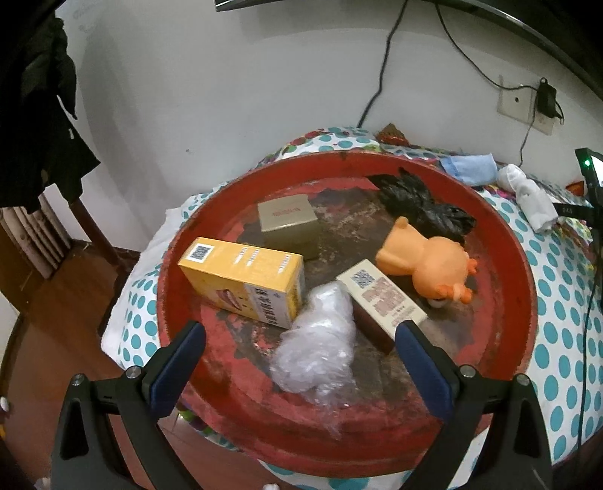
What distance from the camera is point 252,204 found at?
0.922ft

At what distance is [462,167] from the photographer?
10.56 inches

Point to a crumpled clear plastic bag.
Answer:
(320, 339)

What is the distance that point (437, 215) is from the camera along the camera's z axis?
18.4 centimetres

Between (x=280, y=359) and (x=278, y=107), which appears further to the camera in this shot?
(x=278, y=107)

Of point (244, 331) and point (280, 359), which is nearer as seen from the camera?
point (280, 359)

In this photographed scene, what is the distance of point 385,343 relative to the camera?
0.433ft

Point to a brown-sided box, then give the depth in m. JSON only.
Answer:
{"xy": [381, 302], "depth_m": 0.139}

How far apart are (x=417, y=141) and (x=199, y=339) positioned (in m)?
0.489

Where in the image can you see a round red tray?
(501, 241)

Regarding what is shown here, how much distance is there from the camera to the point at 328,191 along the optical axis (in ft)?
0.933

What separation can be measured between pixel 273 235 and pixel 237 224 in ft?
0.314

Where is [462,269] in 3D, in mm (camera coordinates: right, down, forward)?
(116, 10, 136)

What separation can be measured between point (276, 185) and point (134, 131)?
0.610 meters

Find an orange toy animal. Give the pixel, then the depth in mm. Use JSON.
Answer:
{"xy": [433, 262], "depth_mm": 143}

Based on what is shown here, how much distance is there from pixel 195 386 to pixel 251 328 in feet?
0.225

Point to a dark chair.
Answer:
(45, 132)

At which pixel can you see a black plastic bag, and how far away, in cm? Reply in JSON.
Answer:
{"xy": [422, 205], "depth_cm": 19.6}

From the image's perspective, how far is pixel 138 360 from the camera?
0.281m

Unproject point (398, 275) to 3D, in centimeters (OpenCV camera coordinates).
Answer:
(7.5, 1.5, 16.7)

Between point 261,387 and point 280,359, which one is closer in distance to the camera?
point 280,359

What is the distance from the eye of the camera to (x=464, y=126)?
323 millimetres

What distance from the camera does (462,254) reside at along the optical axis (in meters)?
0.141
